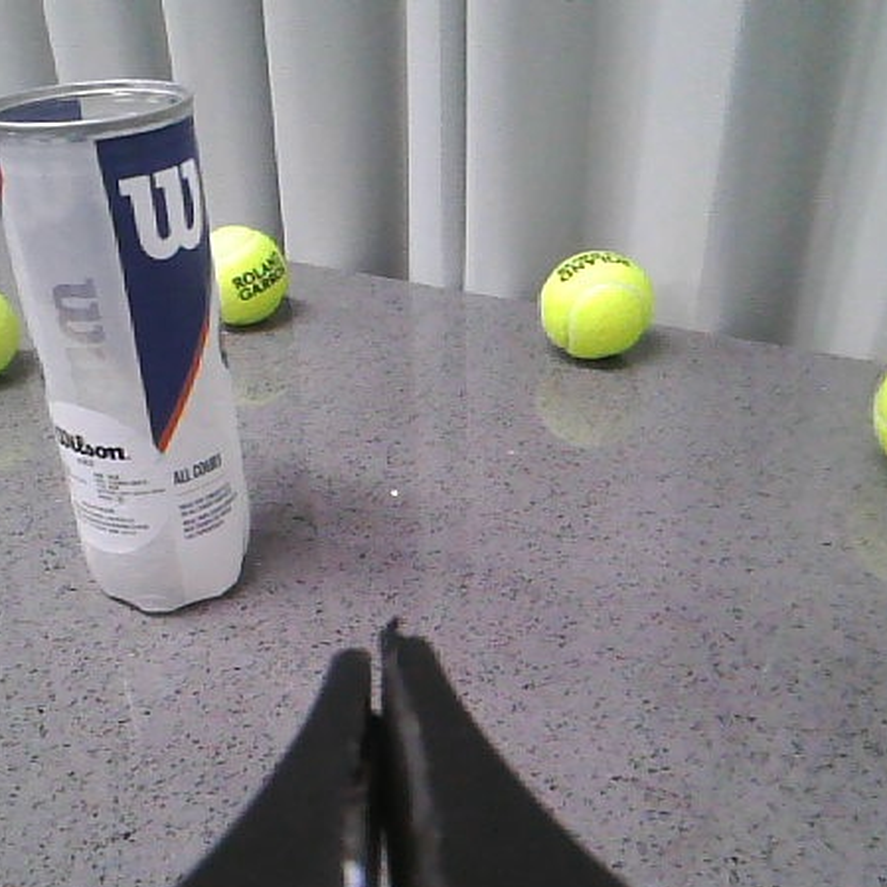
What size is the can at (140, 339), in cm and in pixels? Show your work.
Real span ~ 21.0 cm
Edges: (77, 84), (204, 596)
Apparent span = sqrt((204 - 77)**2 + (596 - 84)**2) = 528 px
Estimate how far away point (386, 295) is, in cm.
72.7
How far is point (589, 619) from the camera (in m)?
0.412
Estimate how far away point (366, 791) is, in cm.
8.6
